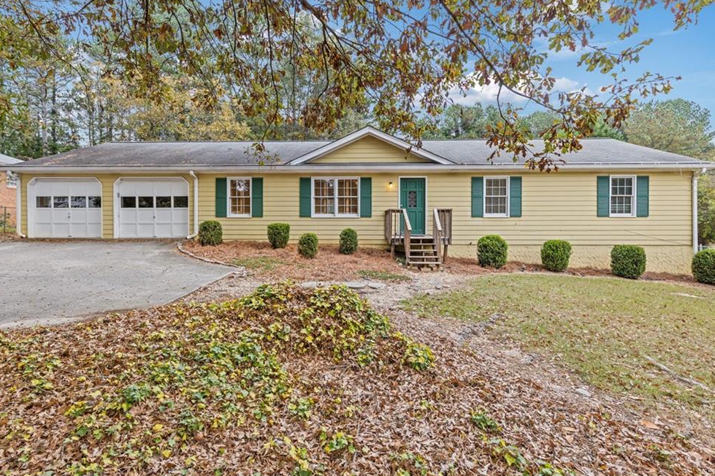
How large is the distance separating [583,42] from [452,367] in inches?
125

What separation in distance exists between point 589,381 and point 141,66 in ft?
19.7

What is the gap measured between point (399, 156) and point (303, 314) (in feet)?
29.2

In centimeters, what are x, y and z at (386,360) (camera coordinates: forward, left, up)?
(341, -28, -120)

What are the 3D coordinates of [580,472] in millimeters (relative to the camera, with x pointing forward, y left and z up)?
(2292, -1469, -1544)

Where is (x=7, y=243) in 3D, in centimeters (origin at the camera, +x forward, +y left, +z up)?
(1141, 1154, -18)

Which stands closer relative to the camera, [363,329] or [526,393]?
[526,393]

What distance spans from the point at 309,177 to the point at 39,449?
10402 millimetres

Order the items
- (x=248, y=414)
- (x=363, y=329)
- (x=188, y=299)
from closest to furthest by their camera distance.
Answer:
(x=248, y=414), (x=363, y=329), (x=188, y=299)

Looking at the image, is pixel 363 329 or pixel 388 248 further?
pixel 388 248

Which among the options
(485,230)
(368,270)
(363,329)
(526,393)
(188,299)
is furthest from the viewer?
(485,230)

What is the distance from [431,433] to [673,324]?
5175 millimetres

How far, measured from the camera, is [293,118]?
189 inches

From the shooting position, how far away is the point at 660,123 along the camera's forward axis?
24.6m

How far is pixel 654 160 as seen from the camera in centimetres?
1108

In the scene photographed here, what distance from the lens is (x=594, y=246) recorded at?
11.5 m

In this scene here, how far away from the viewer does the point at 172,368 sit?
9.13ft

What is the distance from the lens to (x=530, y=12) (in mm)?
3373

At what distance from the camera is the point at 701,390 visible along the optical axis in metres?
3.49

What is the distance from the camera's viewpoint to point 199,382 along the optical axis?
104 inches

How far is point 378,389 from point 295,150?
486 inches

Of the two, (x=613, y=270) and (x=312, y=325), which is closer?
(x=312, y=325)

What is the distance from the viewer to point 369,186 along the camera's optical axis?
1175 centimetres
